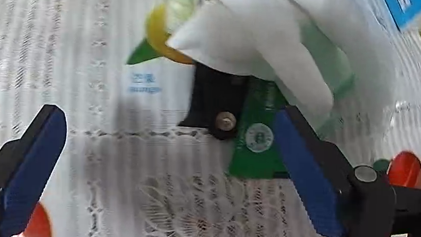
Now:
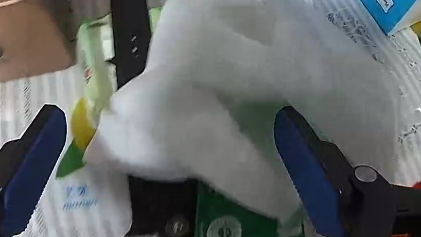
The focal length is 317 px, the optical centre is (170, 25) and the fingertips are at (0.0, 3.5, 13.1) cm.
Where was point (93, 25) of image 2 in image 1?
out of view
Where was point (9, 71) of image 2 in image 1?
out of view
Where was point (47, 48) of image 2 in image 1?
out of view
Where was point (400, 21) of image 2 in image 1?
[412, 21]
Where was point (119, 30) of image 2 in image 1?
out of view
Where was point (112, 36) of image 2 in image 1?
out of view
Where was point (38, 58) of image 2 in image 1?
out of view
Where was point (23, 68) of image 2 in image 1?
out of view
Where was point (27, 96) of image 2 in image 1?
out of view
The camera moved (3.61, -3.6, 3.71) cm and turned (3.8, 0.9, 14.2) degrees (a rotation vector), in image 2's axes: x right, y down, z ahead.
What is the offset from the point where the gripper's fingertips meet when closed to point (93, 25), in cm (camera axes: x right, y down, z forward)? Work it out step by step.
Same point in image 1: out of view, so can't triangulate
Depth by eye ≈ 16.0 cm
Right of the camera = (x - centre x) * depth / focal length = (93 - 170) * 16.0 / 317 = -3.9 cm
Down from the camera = (y - centre y) * depth / focal length = (25 - 25) * 16.0 / 317 = 0.0 cm
Offset = (right, down, depth) - fingertips = (-3.9, 0.0, 16.0) - (0.0, 3.5, 13.1) = (-3.9, -3.5, 2.9) cm
If I closed now, would that point be between the fingertips? no
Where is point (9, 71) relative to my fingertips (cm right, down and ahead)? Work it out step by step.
Same point in image 1: out of view, so can't triangulate
Depth by eye ≈ 16.0 cm
Right of the camera ≈ -9.0 cm
Down from the camera ≈ 2.6 cm
Offset = (right, down, depth) - fingertips = (-9.0, 2.6, 16.0) - (0.0, 3.5, 13.1) = (-9.0, -0.9, 2.9) cm
If I closed now, would that point be between the fingertips? no
